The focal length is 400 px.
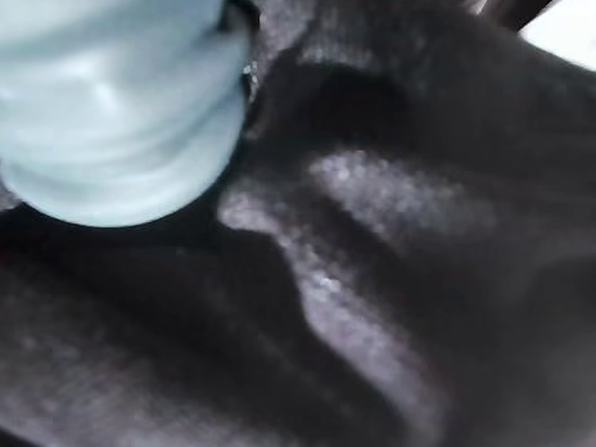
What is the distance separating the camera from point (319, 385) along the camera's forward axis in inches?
2.94

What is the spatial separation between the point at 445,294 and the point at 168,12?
0.069 m

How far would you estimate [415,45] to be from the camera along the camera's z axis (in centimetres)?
8.4

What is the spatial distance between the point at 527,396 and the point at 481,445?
1.4 cm

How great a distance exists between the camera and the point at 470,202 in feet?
0.266

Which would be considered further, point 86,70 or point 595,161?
point 595,161

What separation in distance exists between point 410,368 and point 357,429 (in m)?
0.015

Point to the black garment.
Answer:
(402,310)

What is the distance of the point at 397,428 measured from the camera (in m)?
0.075

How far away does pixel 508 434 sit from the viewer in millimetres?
77

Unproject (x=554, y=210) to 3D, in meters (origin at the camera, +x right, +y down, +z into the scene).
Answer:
(0.052, -0.003, 0.087)

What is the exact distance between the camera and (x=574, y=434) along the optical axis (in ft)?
0.259

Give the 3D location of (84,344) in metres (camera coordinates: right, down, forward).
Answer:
(-0.038, 0.021, 0.069)

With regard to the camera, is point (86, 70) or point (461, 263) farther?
point (461, 263)

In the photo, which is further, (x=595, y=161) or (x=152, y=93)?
(x=595, y=161)

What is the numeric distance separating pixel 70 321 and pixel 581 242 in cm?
10.2

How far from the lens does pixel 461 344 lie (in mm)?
80

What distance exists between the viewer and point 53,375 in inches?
2.69
